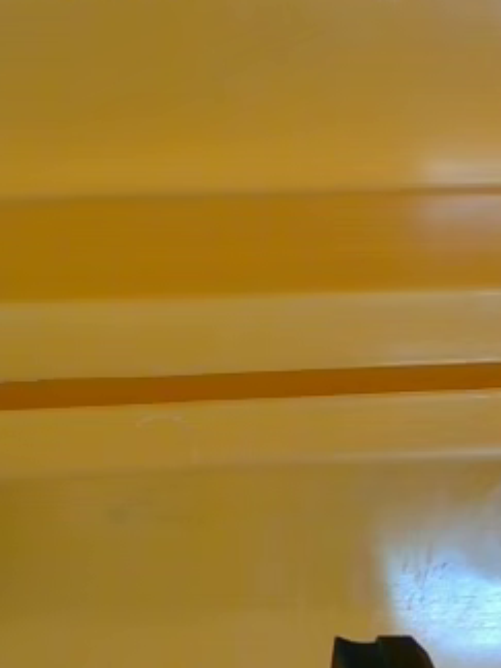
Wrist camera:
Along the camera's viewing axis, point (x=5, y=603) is 24 cm out.
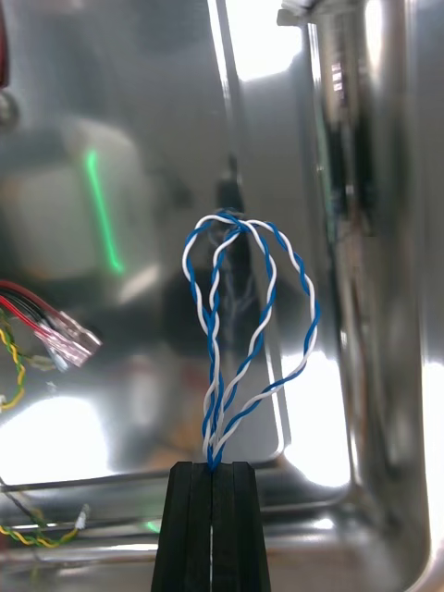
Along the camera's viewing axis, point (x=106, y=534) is 18 cm out.
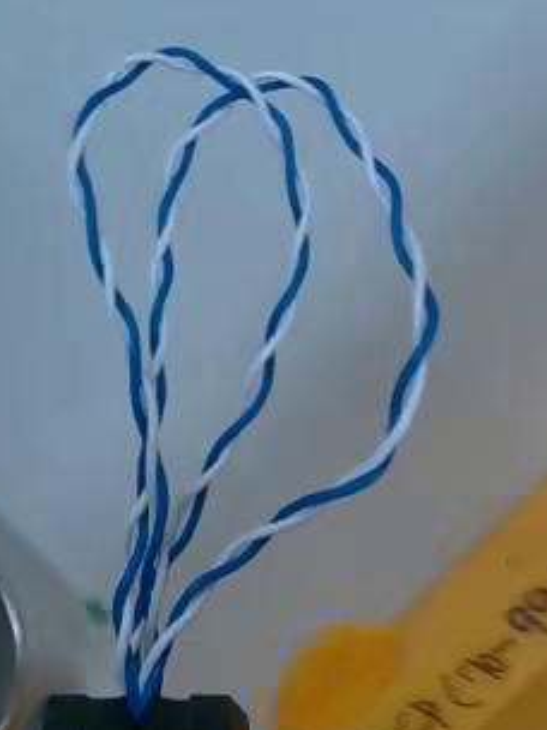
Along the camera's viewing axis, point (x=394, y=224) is 24 cm out.
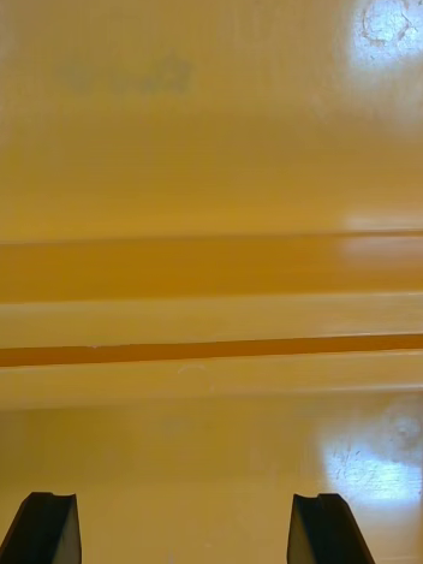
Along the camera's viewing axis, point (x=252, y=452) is 24 cm out.
